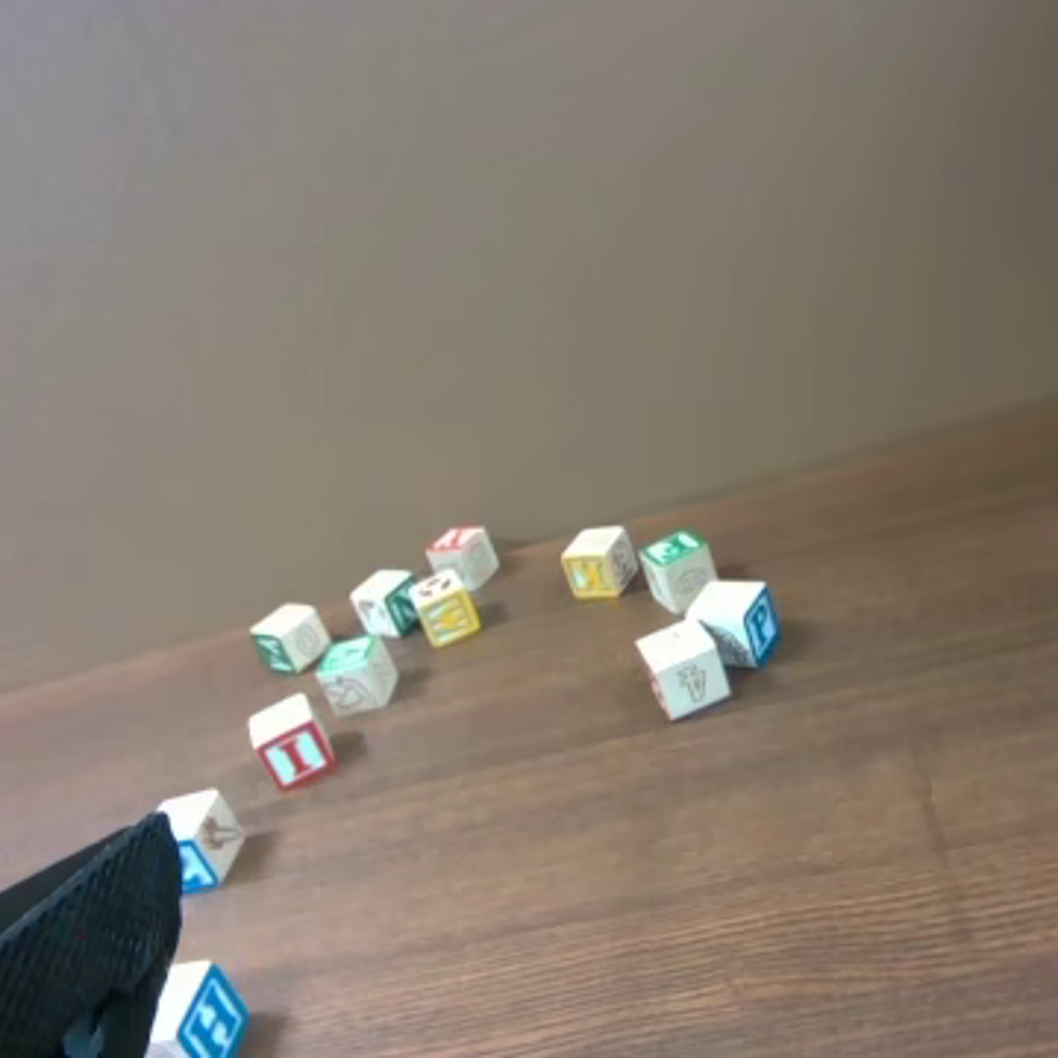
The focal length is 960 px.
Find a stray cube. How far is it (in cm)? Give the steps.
Position in the image: (201, 821)
Opposite edges: (193, 795), (218, 883)
Size in the image = sqrt((218 - 193)^2 + (883 - 795)^2) = 91 px
Actual size ≈ 4.0 cm
Distance from the camera = focal length * actual size / size in the image = 960 * 4.0 / 91 = 42.2 cm
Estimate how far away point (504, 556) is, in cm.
64.1
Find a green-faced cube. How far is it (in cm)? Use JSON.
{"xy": [680, 559], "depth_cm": 50.0}
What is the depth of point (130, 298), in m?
0.576
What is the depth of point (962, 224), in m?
0.571
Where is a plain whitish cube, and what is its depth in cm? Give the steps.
Position in the image: (680, 650)
Opposite edges: (669, 626), (699, 706)
Size in the image = sqrt((699 - 669)^2 + (706 - 626)^2) = 85 px
Actual size ≈ 3.8 cm
Distance from the camera = focal length * actual size / size in the image = 960 * 3.8 / 85 = 42.9 cm
